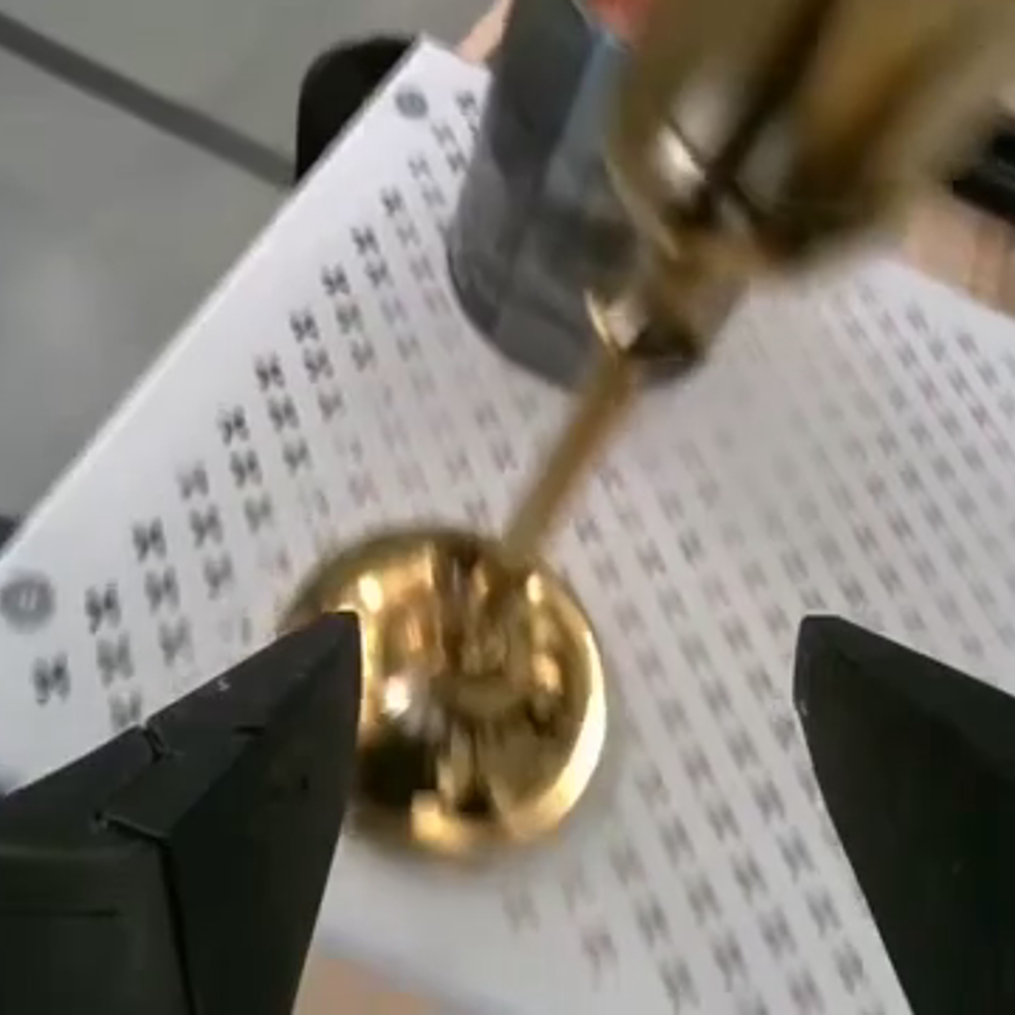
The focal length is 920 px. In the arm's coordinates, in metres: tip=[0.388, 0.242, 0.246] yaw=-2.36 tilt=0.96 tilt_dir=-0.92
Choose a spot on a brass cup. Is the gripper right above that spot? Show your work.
Brass cup: at (486, 709)
Spot straight below the gripper: (497, 830)
Offset right in the picture ≈ -0.004 m
Offset up in the picture ≈ 0.020 m
Picture right, in the arm's axes = (cos(yaw), sin(yaw)) = (cos(-2.36), sin(-2.36)) = (-0.710, -0.704)
Picture up, in the arm's axes = (-sin(yaw), cos(yaw)) = (0.704, -0.710)
Move = offset right × picture right + offset up × picture up = -0.004 × (-0.710, -0.704) + 0.020 × (0.704, -0.710) = (0.017, -0.011) m
Goal = tip + move = (0.388, 0.242) + (0.017, -0.011) = (0.405, 0.231) m
Distance to move = √(0.017² + (-0.011)²) = 0.02025 m
Lined up (within 0.02 m)? 0.02025 ≥ 0.02, so no
